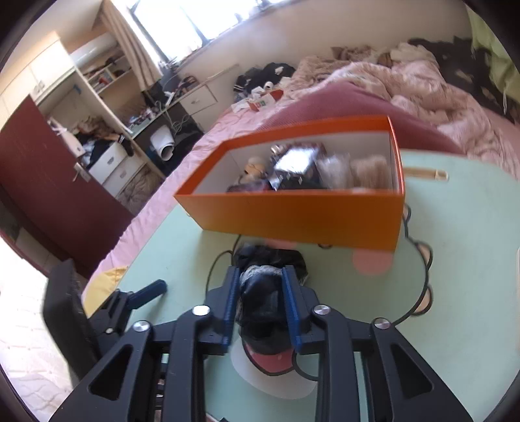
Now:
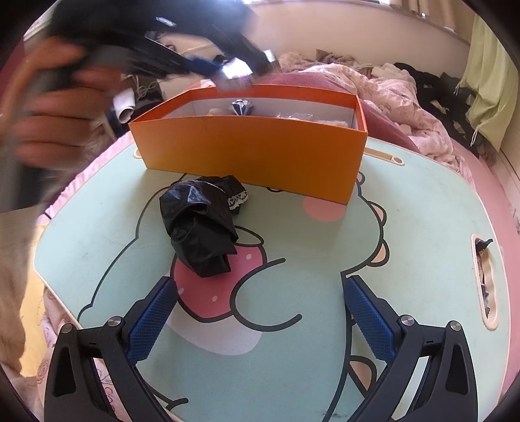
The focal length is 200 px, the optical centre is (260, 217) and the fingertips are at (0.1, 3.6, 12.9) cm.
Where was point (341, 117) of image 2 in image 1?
[377, 147]
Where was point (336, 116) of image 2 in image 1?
[372, 148]
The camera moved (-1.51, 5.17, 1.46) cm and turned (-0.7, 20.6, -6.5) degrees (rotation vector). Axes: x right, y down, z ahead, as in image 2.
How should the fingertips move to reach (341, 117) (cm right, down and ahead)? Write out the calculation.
Same point in image 1: (377, 147)
Lens distortion: too large to triangulate
Depth by eye ≈ 22.3 cm
Right of the camera ≈ 10.6 cm
Down from the camera ≈ -13.2 cm
Offset = (right, down, depth) - fingertips = (10.6, -13.2, 22.3) - (0.1, 3.6, 12.9) = (10.5, -16.8, 9.4) cm
Would the fingertips close on that exact spot? no
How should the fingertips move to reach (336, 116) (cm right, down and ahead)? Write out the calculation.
Same point in image 1: (372, 148)
Lens distortion: too large to triangulate
Depth by eye ≈ 22.5 cm
Right of the camera ≈ 10.0 cm
Down from the camera ≈ -13.3 cm
Offset = (right, down, depth) - fingertips = (10.0, -13.3, 22.5) - (0.1, 3.6, 12.9) = (9.9, -16.9, 9.6) cm
Would the fingertips close on that exact spot? no
